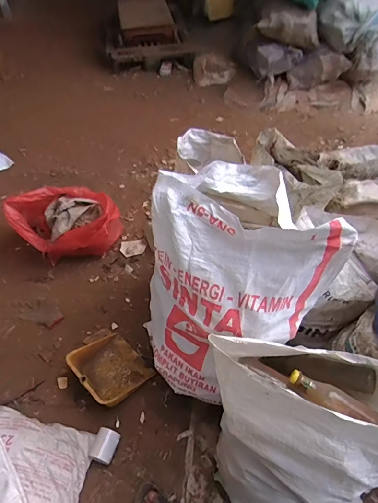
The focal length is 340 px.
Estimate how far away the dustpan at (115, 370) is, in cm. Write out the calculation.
Endpoints: (84, 345), (126, 398)
Actual size ~ 28.2 cm
Size in the image = sqrt((126 - 84)**2 + (398 - 345)**2) = 68 px
Depth = focal length * actual size / size in the image = 340 * 28.2 / 68 = 141.0 cm
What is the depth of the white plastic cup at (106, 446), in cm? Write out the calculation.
Endpoints: (111, 429), (97, 462)
Actual size ~ 13.1 cm
Size in the image = sqrt((111 - 97)**2 + (462 - 429)**2) = 36 px
Depth = focal length * actual size / size in the image = 340 * 13.1 / 36 = 123.7 cm
